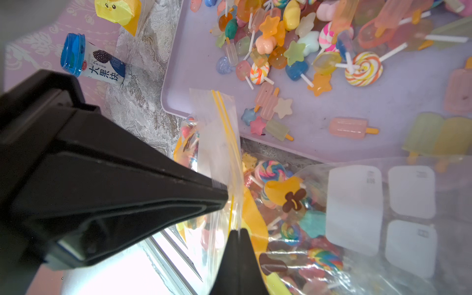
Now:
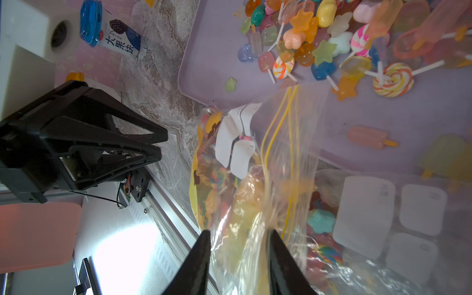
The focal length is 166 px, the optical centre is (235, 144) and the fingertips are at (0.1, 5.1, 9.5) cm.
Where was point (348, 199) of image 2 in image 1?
[335, 193]
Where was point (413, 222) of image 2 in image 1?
[406, 206]
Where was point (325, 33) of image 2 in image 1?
[294, 35]
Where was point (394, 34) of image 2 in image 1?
[357, 27]
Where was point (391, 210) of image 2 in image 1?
[380, 198]
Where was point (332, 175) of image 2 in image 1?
[317, 170]
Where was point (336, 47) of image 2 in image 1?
[305, 46]
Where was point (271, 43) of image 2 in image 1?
[246, 52]
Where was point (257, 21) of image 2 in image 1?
[231, 33]
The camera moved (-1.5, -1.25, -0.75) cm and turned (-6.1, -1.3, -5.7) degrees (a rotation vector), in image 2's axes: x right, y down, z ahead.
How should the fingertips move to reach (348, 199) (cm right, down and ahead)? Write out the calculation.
In image 1: (335, 193)
Lens distortion: small
Without the rotation = (335, 193) rotated by (6.1, 1.3, 5.7) degrees = (333, 184)
Shift in x = 333 - 348 = -15 px
Pixels from centre = 333 - 235 = 98 px
Depth = (focal length × move right - pixels from centre × move ahead) / shift = (166 × (-1.5) - 98 × (-0.75)) / (-15) = (-249 - (-73.5)) / (-15) = -175.5 / (-15) = 11.7 cm
Right of the camera ≈ 7.9 cm
Down from the camera ≈ 3.6 cm
Offset = (right, down, depth) - fingertips = (7.9, 3.6, 11.7) - (0.1, 5.1, 9.5) = (7.8, -1.5, 2.2) cm
Between the fingers? no
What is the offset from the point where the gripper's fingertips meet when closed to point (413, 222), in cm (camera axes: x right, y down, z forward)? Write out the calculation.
In image 1: (406, 206)
Lens distortion: small, but non-square pixels can throw off triangulation
Estimated depth ≈ 10.3 cm
Right of the camera ≈ 11.1 cm
Down from the camera ≈ 4.5 cm
Offset = (right, down, depth) - fingertips = (11.1, 4.5, 10.3) - (0.1, 5.1, 9.5) = (11.0, -0.6, 0.8) cm
Between the fingers? no
